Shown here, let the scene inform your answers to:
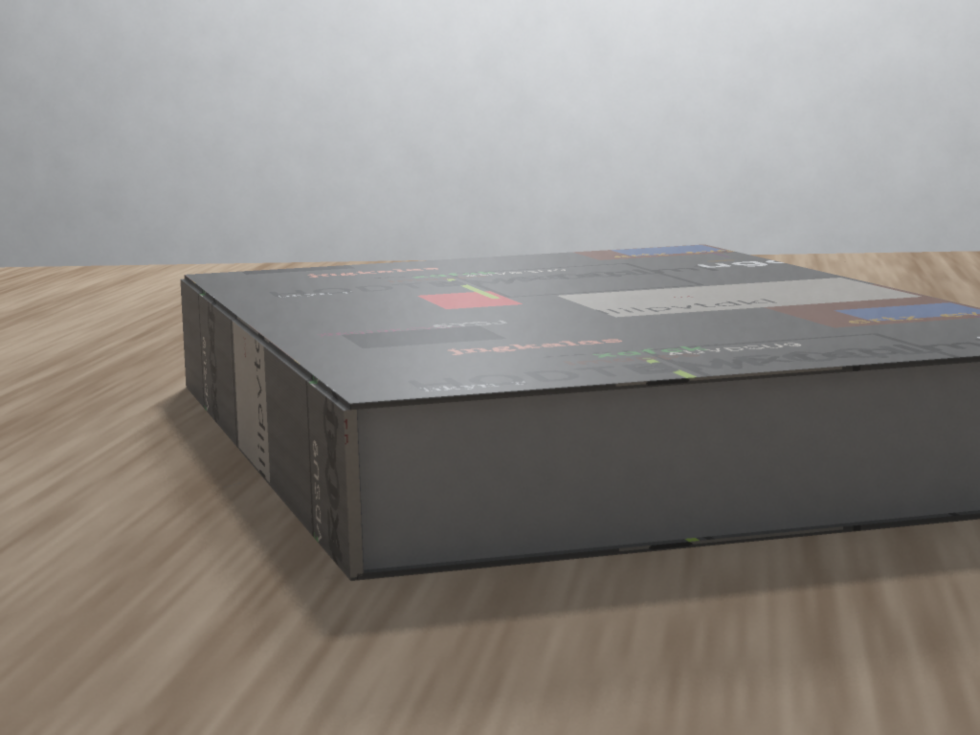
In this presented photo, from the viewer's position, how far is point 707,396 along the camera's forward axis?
0.33 metres

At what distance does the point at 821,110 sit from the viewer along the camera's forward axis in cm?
280.5

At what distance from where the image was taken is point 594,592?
0.30 meters

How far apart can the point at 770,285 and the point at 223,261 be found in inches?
103.12

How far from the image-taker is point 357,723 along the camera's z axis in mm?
246

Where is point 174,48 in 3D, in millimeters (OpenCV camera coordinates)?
(-453, -459, 2978)

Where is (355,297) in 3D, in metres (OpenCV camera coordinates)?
(-0.028, -0.015, 0.439)

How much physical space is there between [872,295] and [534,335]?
0.08m

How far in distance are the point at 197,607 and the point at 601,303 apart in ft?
0.46

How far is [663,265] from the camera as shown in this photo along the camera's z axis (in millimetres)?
482

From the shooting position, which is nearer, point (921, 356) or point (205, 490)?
point (921, 356)

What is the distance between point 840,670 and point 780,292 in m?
0.17

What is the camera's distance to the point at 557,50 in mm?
2866

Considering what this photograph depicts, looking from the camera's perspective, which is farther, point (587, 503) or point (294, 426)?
point (294, 426)

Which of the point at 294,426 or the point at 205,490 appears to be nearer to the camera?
the point at 294,426

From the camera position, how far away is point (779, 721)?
0.796ft

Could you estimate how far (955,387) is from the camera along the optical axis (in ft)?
1.10

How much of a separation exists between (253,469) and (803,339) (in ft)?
0.36

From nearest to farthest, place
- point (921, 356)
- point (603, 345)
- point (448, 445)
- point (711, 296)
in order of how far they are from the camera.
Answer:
1. point (448, 445)
2. point (921, 356)
3. point (603, 345)
4. point (711, 296)

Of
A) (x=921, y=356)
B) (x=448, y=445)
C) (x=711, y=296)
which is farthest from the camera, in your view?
(x=711, y=296)

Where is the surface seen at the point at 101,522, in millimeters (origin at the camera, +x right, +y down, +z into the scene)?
(-67, 27, 357)

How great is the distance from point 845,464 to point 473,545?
6.3cm

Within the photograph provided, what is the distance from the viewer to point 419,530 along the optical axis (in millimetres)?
316
